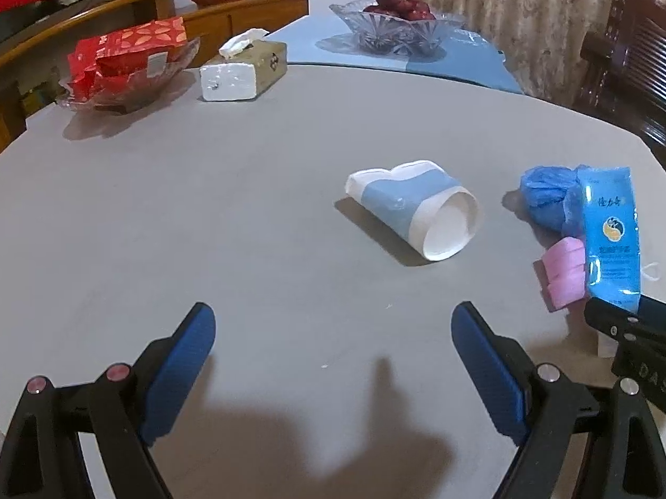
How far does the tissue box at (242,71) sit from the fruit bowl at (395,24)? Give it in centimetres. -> around 28.0 centimetres
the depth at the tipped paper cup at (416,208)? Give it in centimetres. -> around 18.7 centimetres
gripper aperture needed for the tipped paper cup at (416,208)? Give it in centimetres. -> around 8.2 centimetres
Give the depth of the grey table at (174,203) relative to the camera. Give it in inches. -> around 10.1 inches
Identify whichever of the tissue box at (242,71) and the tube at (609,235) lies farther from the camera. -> the tissue box
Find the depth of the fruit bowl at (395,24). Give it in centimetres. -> around 47.0 centimetres
